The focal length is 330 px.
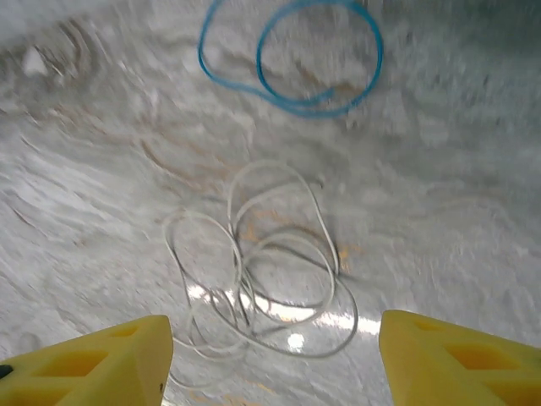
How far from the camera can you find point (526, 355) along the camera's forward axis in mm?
65

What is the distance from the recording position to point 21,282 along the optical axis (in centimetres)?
25.6

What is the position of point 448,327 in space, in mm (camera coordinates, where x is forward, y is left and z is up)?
(78, -42, -29)

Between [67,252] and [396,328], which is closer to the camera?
[396,328]

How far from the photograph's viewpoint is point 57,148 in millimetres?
226

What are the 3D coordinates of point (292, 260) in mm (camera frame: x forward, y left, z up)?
(175, -11, -30)

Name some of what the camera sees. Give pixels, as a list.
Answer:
- blue cable (292,59)
- pale white cable (261,271)

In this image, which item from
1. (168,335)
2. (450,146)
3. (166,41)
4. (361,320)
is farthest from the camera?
(166,41)

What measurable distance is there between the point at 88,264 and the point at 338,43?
0.21 m

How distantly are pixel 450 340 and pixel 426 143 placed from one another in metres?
0.10

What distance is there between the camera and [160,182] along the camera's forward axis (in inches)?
7.84

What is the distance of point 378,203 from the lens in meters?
0.16

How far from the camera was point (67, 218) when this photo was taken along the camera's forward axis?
9.07 inches

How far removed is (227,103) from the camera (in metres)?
0.18

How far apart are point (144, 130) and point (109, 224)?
0.223ft

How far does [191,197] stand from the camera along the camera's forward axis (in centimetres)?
19.3

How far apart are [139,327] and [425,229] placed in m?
0.13
